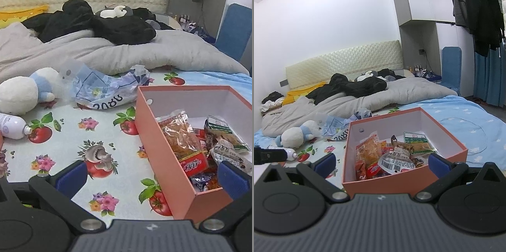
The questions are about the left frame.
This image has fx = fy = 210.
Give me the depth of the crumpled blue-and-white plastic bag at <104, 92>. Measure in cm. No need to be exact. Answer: I'd say 66 cm.
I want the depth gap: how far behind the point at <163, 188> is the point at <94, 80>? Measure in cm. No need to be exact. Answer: Depth difference is 26 cm.
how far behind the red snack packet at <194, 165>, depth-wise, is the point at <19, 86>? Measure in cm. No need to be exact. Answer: The gap is 9 cm.
